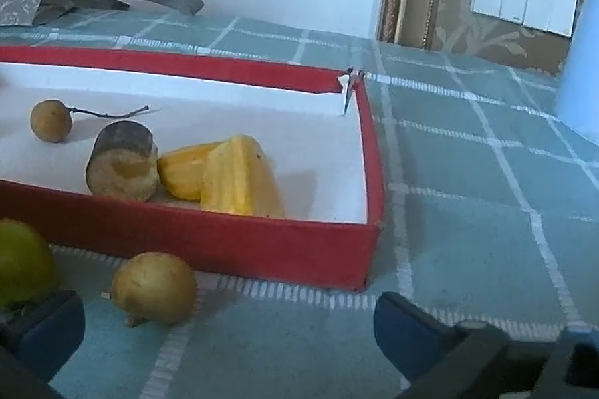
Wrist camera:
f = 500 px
<question>Panning which way, left or right, would bring the small yellow-brown fruit at (155, 287) through the centre of the view before it exits?</question>
<answer>Left</answer>
<question>Which side, left or right, should the arm veer to deliberately nudge the green round fruit at (12, 262)?</question>
<answer>Left</answer>
<question>Between the green round fruit at (12, 262) and the small yellow-brown fruit at (155, 287), which has the smaller pixel column number, counting from the image's left edge: the small yellow-brown fruit at (155, 287) or the green round fruit at (12, 262)?</question>
<answer>The green round fruit</answer>
